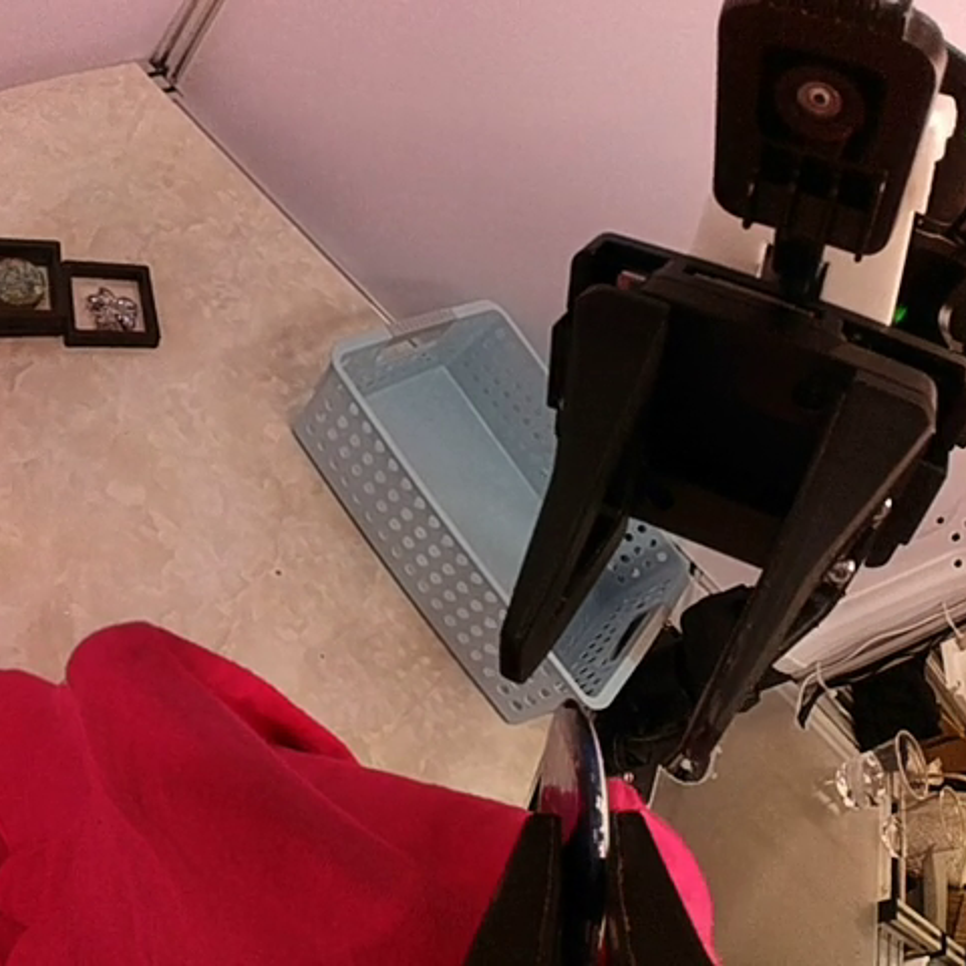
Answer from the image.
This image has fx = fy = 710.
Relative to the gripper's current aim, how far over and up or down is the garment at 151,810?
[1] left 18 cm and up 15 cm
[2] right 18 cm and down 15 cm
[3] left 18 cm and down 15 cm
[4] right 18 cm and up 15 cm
[3] left 18 cm and down 15 cm
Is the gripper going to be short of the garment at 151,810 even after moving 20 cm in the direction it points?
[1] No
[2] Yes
[1] No
